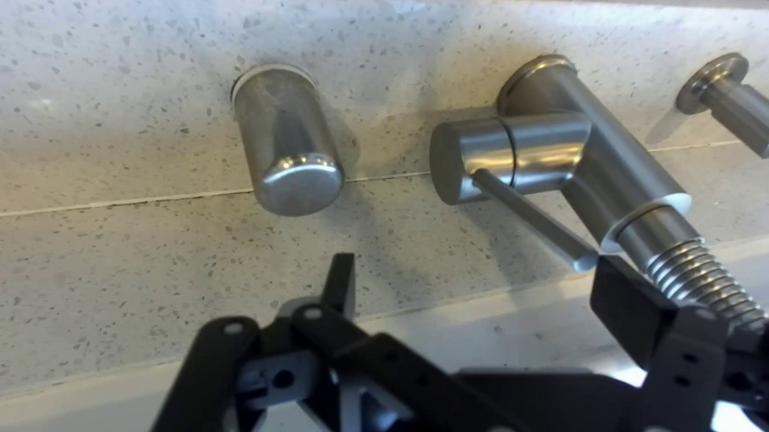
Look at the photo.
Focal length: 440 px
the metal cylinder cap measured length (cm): 7.9
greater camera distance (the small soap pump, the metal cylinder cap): small soap pump
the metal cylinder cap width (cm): 4.0
